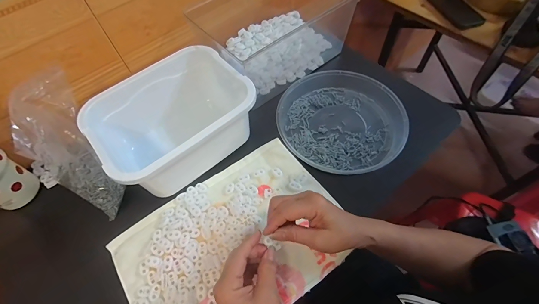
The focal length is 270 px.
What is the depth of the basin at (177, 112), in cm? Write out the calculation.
Edge pixels: (103, 170), (252, 81)
Physical size ≈ 31.2 cm
Size in the image = sqrt((252 - 103)^2 + (170 - 81)^2) = 174 px
Distance from the camera = focal length * physical size / size in the image = 270 * 31.2 / 174 = 48.4 cm
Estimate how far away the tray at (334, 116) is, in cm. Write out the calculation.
Edge pixels: (276, 122), (409, 122)
Physical size ≈ 25.2 cm
Size in the image = 409 - 276 = 133 px
Distance from the camera = focal length * physical size / size in the image = 270 * 25.2 / 133 = 51.2 cm
